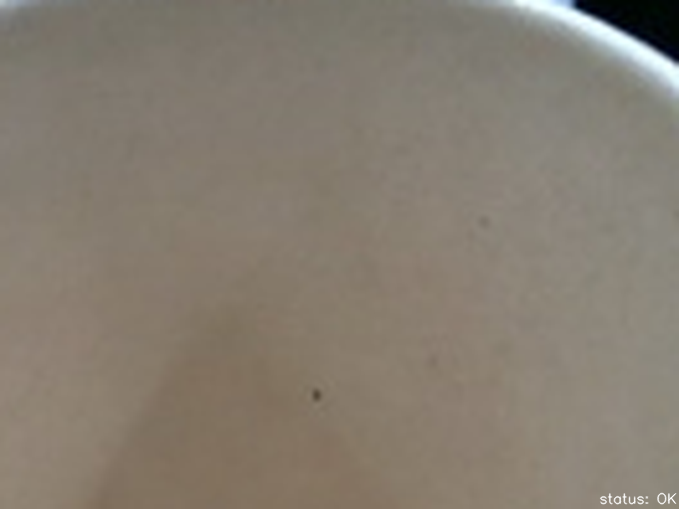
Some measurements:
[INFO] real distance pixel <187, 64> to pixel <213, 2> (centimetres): 0.6
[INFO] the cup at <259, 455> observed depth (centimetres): 14.6
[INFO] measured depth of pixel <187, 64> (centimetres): 10.1
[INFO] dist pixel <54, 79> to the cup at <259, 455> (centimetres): 6.7
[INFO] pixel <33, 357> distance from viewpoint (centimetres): 11.7
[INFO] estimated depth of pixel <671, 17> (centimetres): 143.1
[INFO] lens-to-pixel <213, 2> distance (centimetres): 9.9
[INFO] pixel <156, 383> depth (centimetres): 13.5
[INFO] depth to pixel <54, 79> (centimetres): 9.5
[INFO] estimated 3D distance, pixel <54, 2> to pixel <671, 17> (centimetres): 141.6
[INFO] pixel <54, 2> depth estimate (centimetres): 9.3
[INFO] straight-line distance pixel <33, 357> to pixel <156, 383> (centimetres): 2.1
